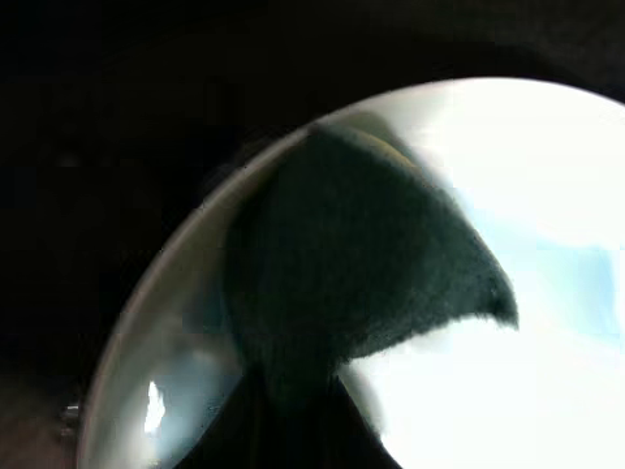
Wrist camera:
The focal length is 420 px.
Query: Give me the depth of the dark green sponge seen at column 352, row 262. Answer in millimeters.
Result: 98 mm
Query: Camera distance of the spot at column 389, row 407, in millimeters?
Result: 125 mm
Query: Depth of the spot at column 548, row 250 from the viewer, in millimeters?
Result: 130 mm
